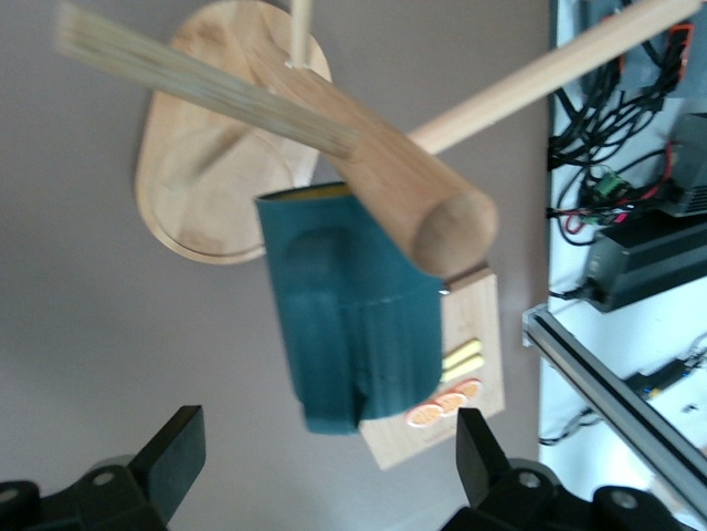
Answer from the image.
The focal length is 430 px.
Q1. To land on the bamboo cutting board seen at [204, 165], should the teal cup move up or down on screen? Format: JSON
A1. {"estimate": "up"}

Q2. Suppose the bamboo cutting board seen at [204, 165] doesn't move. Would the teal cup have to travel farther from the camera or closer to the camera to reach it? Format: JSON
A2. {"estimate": "farther"}

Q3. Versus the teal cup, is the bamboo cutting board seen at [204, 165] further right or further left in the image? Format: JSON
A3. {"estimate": "left"}

